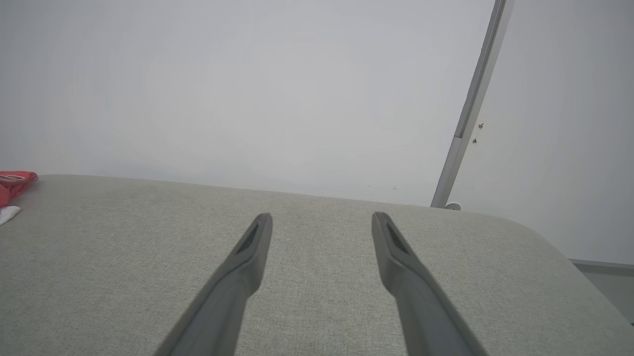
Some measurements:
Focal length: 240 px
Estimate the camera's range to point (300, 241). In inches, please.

13.0 inches.

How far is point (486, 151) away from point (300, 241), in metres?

0.559 metres.

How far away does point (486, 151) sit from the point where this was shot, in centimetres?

61.3 centimetres.

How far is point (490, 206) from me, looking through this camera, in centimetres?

68.7 centimetres.

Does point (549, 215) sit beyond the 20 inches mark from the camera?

Yep.

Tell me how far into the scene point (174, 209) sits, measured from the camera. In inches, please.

15.4 inches.

